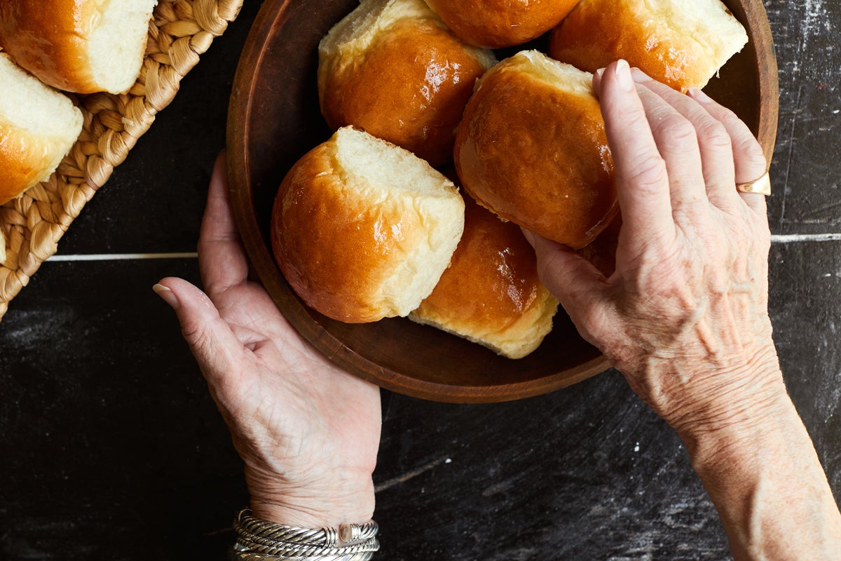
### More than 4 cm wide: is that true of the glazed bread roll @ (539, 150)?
yes

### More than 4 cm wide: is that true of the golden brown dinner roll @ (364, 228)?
yes

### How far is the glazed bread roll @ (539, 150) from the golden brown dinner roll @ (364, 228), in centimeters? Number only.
8.4

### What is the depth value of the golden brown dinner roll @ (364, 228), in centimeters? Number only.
40.7

